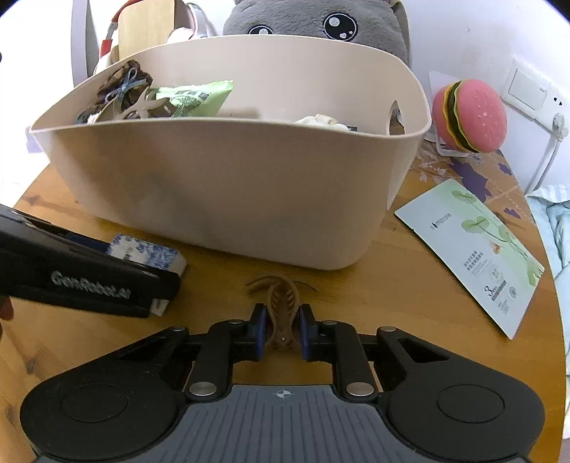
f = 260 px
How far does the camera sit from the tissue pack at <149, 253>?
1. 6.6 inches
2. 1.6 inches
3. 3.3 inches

1. 6.6 inches

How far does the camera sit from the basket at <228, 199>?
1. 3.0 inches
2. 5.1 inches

2. 5.1 inches

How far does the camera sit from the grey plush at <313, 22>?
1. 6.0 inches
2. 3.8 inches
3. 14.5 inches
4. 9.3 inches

4. 9.3 inches

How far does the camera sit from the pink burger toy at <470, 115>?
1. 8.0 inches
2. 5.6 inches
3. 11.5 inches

1. 8.0 inches

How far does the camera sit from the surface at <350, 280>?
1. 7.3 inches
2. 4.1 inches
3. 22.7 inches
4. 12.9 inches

1. 7.3 inches

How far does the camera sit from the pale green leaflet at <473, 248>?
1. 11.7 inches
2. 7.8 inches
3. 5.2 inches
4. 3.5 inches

2. 7.8 inches

